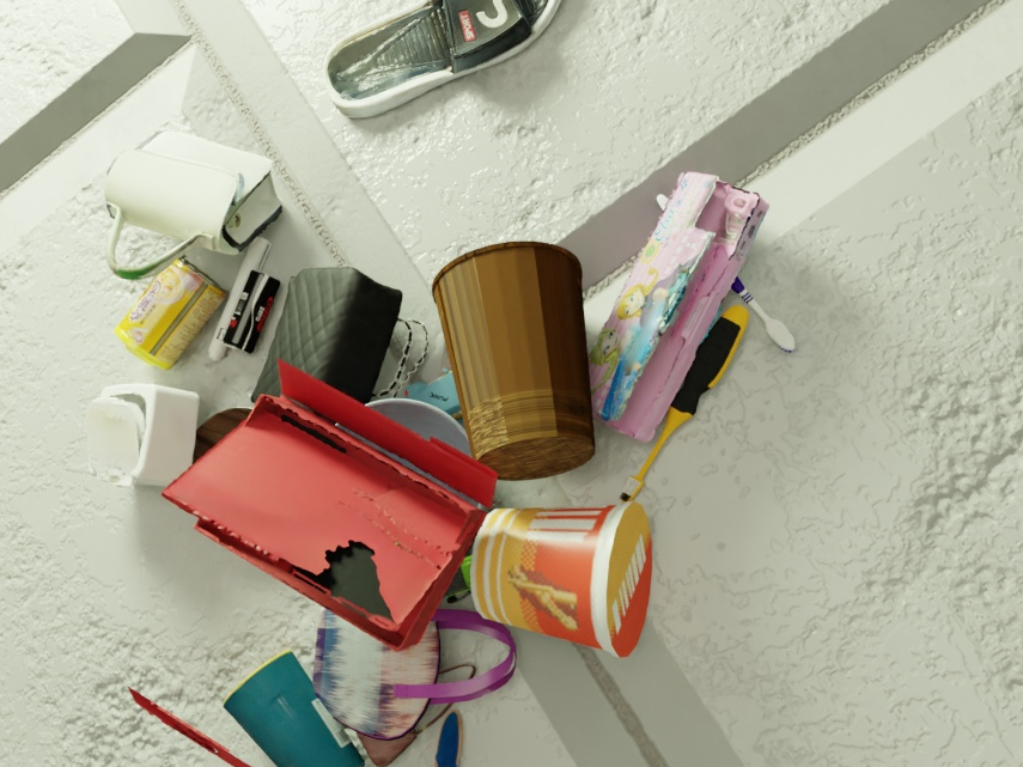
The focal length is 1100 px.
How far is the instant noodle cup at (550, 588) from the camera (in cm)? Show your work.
Edge pixels: (469, 579), (651, 579)
Actual size ≈ 15.1 cm
Apparent size = 651 - 469 = 182 px
Distance = focal length · actual size / apparent size = 1100 · 15.1 / 182 = 91.3 cm
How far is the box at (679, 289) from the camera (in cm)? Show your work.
Edge pixels: (730, 184), (607, 425)
Actual size ≈ 23.0 cm
Apparent size = √((730 - 607)² + (425 - 184)²) = 271 px
Distance = focal length · actual size / apparent size = 1100 · 23.0 / 271 = 93.4 cm
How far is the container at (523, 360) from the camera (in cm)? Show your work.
Edge pixels: (504, 243), (522, 481)
Actual size ≈ 20.1 cm
Apparent size = √((522 - 504)² + (481 - 243)²) = 239 px
Distance = focal length · actual size / apparent size = 1100 · 20.1 / 239 = 92.5 cm
